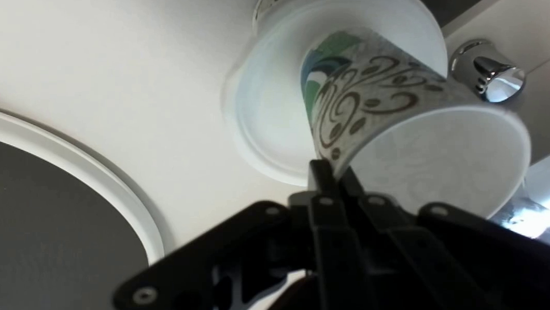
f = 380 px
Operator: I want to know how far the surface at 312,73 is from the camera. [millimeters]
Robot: 207mm
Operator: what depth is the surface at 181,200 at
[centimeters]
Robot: 46.1cm
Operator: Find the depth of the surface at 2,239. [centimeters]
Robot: 42.0cm
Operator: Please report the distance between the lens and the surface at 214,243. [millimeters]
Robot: 104mm
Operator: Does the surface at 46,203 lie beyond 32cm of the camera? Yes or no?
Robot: yes
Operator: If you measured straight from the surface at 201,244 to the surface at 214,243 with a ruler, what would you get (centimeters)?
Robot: 0.4cm
